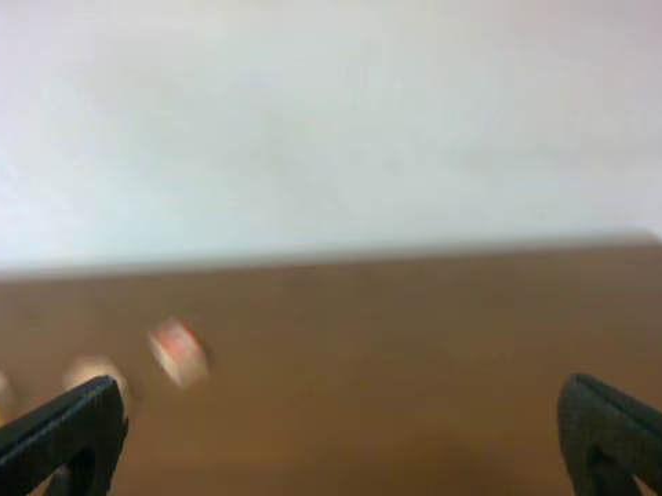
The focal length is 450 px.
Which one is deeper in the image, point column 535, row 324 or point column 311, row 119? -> point column 311, row 119
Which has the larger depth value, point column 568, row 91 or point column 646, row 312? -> point column 568, row 91
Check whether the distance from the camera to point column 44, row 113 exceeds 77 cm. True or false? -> False
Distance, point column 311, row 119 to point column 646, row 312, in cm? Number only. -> 46.0
